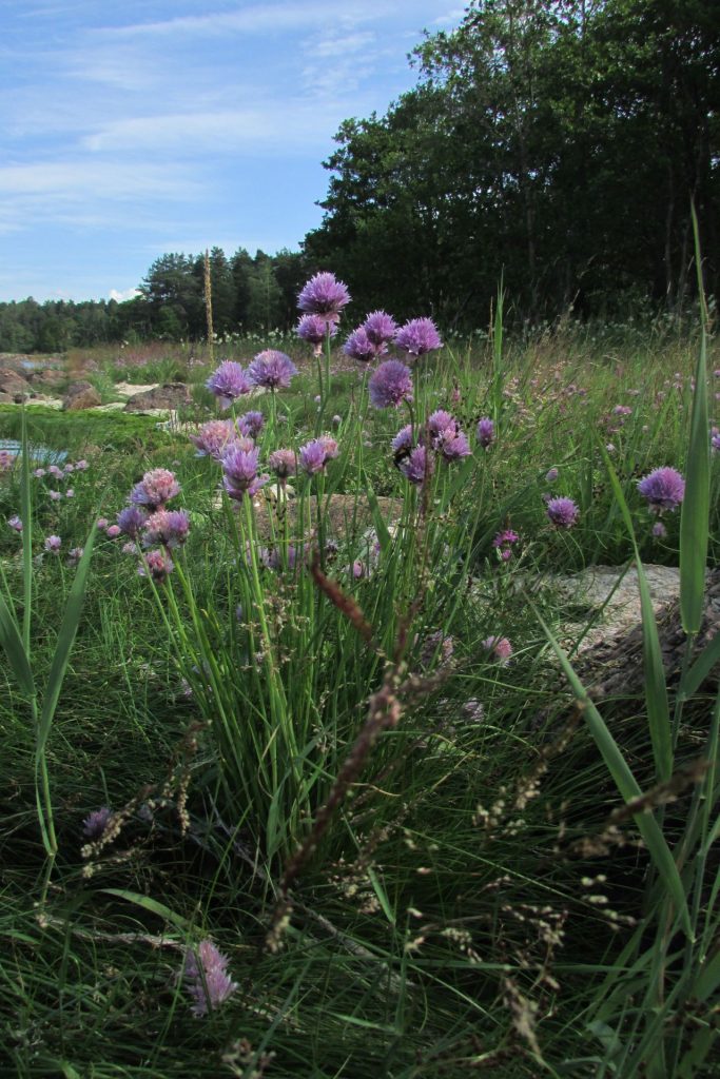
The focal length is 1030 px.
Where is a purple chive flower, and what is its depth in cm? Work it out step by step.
Position in the image: (208, 978)
Edge pixels: (203, 941), (211, 1009)
Apparent span = √((211 - 203)² + (1009 - 941)²) = 68 px
Physical span ≈ 3.8 cm
Distance from the camera = focal length · physical span / apparent span = 1030 · 3.8 / 68 = 57.6 cm
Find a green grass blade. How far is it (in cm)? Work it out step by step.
Position in the image: (696, 487)
Edge pixels: (689, 632), (693, 209)
Apparent span = √((693 - 689)² + (632 - 209)²) = 423 px
Physical span ≈ 22.4 cm
Distance from the camera = focal length · physical span / apparent span = 1030 · 22.4 / 423 = 54.5 cm
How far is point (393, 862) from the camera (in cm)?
67.6
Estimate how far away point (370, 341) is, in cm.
80.1
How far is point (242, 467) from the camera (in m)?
0.671
